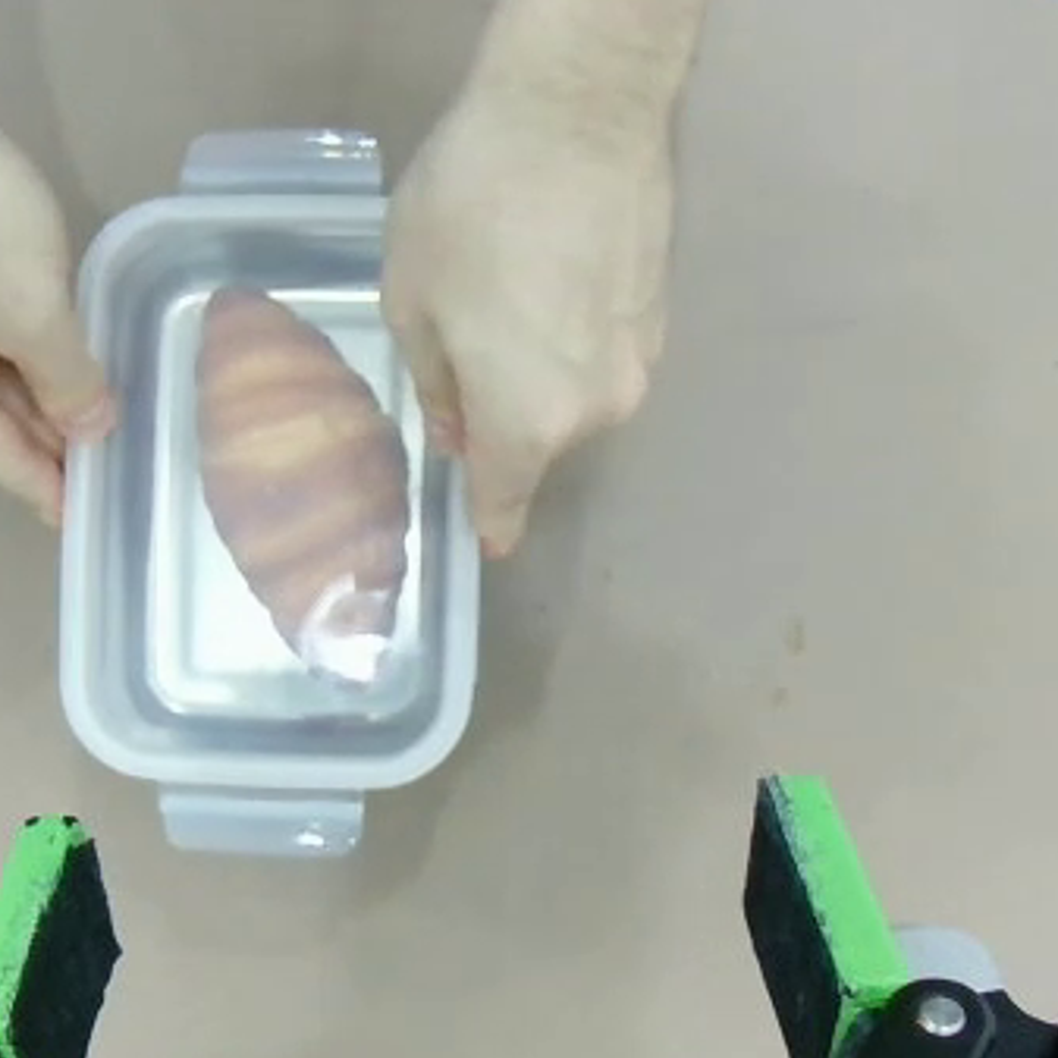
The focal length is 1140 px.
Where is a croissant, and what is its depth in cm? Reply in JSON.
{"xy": [296, 444], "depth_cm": 36.3}
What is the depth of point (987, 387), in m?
0.415
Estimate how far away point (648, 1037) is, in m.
0.414
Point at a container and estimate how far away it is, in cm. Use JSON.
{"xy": [262, 739], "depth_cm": 39.7}
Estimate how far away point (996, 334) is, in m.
0.415
